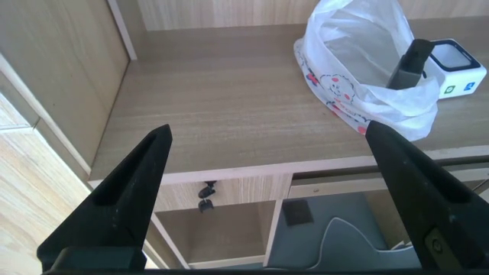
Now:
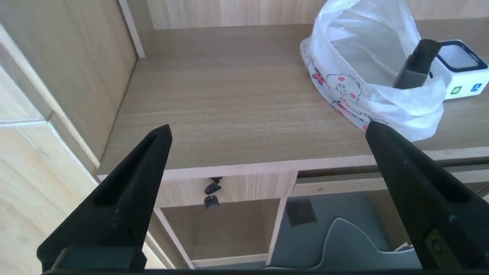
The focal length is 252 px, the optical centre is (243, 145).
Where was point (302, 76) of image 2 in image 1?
[297, 77]
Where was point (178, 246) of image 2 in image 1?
[174, 250]
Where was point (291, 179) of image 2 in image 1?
[286, 182]
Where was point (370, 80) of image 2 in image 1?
[364, 81]
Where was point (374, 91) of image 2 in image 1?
[368, 92]
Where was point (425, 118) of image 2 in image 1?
[419, 118]
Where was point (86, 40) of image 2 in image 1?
[75, 43]
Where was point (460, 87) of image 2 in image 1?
[453, 86]
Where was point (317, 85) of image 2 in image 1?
[311, 86]
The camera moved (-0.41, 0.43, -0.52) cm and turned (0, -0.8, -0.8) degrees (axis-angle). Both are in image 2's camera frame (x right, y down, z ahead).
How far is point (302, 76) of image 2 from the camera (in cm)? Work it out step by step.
Match in image 1: (297, 77)
Lens distortion: small
Corrected for the turn = (297, 77) rotated by (0, 0.8, 0.8) degrees = (302, 78)
Parallax in y = 78 - 76 = 2 px, too small to triangulate
Depth by eye ~ 51.0 cm
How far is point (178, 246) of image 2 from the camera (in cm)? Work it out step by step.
Match in image 1: (174, 250)
Lens distortion: small
Corrected for the turn = (174, 250) rotated by (0, 0.8, 0.8) degrees = (176, 249)
Parallax in y = 249 - 246 = 3 px, too small to triangulate
Depth by eye ~ 67.9 cm
